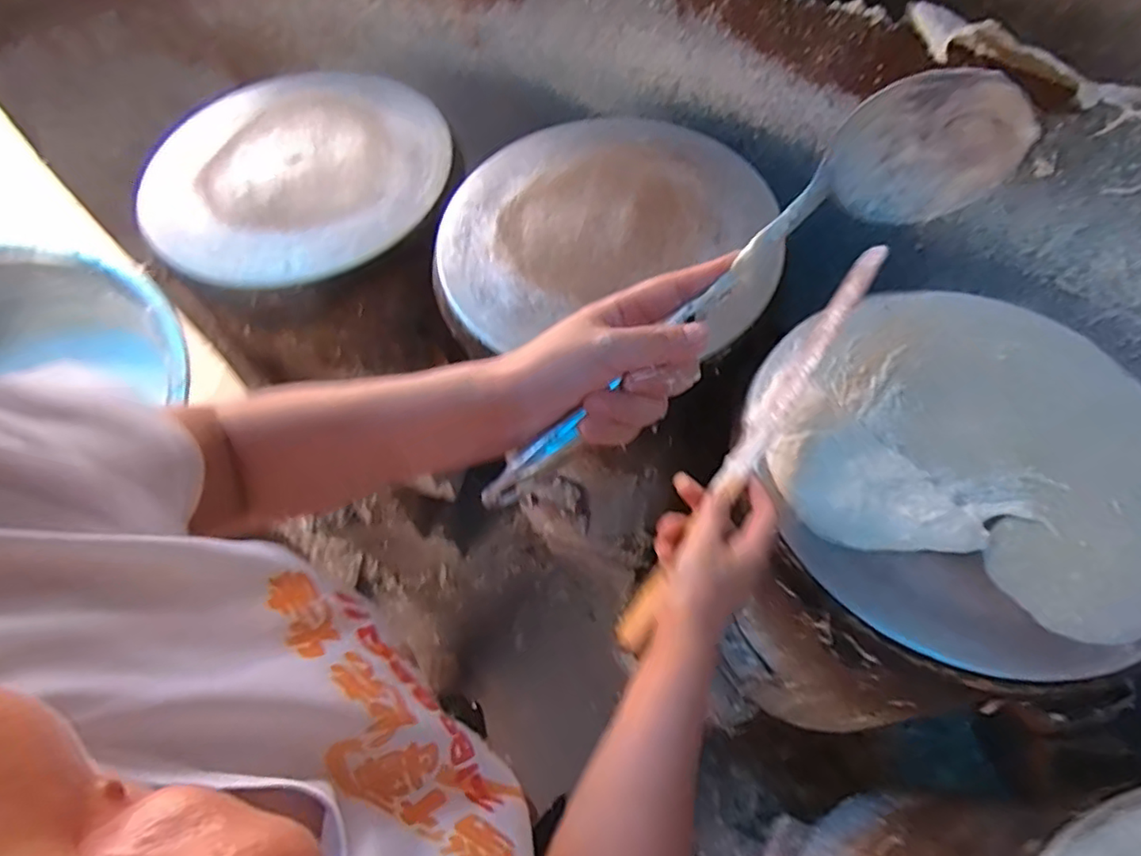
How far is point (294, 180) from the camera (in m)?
0.787
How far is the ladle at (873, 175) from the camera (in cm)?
34.3
